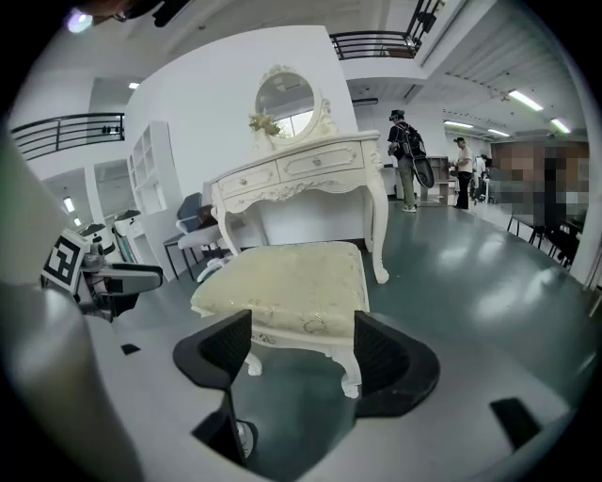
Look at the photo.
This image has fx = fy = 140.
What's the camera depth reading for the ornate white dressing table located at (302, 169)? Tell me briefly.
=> Roughly 61.3 centimetres from the viewpoint.
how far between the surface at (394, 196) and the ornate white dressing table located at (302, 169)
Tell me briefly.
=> 350.5 centimetres or so.
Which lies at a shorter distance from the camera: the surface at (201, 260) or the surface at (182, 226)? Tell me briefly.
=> It looks like the surface at (182, 226) is nearer.
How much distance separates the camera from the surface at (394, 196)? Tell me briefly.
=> Somewhere near 308.8 centimetres.
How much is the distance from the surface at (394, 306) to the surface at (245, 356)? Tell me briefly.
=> Somewhere around 71.7 centimetres.
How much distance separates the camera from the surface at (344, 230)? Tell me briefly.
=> It's roughly 110.1 centimetres from the lens.
